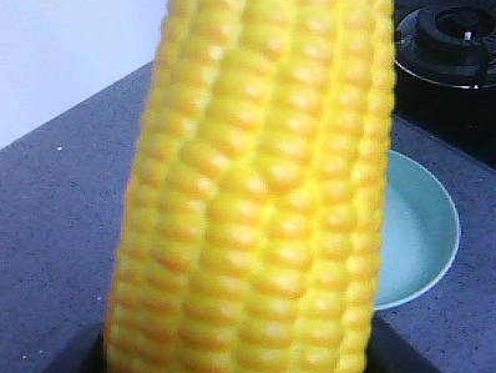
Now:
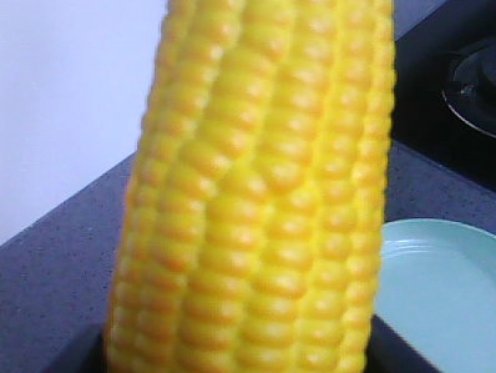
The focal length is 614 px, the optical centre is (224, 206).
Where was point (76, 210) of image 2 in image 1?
[47, 134]
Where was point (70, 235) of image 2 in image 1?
[39, 154]
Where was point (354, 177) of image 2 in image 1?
moved
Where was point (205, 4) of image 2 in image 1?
moved
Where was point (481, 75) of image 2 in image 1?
[419, 26]
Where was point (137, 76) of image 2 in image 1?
[104, 16]
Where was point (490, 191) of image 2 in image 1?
[413, 125]
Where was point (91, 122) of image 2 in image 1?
[61, 56]
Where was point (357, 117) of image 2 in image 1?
moved
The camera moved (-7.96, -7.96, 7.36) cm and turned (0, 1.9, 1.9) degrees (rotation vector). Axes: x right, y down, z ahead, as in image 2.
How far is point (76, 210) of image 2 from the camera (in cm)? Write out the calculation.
Same point in image 1: (47, 134)
Lens distortion: small
Corrected for the turn = (47, 134) rotated by (0, -1.9, -1.9) degrees = (22, 140)
Shift in y = 140 − 210 = -70 px
Pixels from centre = 140 − 206 = -66 px
Depth = (focal length × move down − pixels from centre × move ahead) / shift = (614 × (-7.96) − (-66) × 7.36) / (-70) = (-4887.44 − (-485.76)) / (-70) = -4401.68 / (-70) = 62.9 cm
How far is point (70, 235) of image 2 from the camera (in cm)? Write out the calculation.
Same point in image 1: (39, 154)
Lens distortion: small
Corrected for the turn = (39, 154) rotated by (0, -1.9, -1.9) degrees = (15, 160)
Shift in y = 160 − 235 = -75 px
Pixels from centre = 160 − 206 = -46 px
Depth = (focal length × move down − pixels from centre × move ahead) / shift = (614 × (-7.96) − (-46) × 7.36) / (-75) = (-4887.44 − (-338.56)) / (-75) = -4548.88 / (-75) = 60.7 cm
